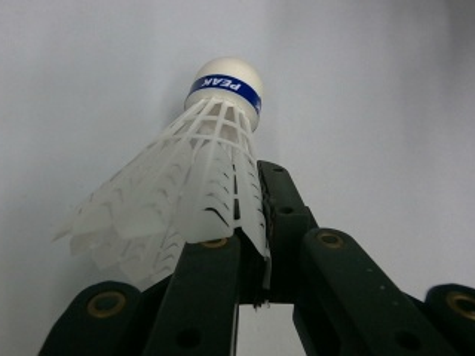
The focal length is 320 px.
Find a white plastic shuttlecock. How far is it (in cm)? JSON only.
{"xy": [181, 196], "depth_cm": 8.7}
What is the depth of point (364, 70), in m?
0.155
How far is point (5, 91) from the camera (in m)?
0.137
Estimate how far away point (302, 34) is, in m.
0.156
